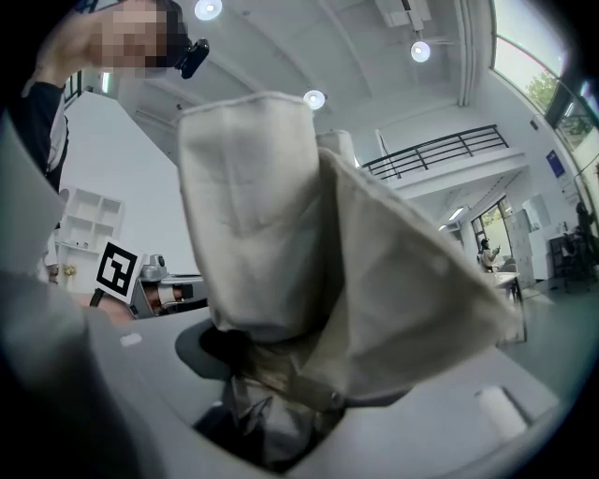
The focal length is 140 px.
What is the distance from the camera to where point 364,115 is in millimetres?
3276

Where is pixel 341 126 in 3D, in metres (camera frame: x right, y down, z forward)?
(1.330, -3.562, 3.819)

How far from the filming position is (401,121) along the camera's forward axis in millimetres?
2889

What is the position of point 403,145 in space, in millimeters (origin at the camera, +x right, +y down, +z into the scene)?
(2791, -2452, 2907)

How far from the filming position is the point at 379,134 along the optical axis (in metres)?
3.465

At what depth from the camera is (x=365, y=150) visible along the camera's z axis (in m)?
4.167

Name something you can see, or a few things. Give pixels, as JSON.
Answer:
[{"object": "umbrella cloth", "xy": [310, 243]}]

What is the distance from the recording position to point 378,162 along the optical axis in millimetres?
3248

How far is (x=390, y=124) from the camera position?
316.3 cm

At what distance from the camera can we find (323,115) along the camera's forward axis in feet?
12.063

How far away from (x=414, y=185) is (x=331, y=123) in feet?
10.665

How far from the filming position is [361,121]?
11.301 ft
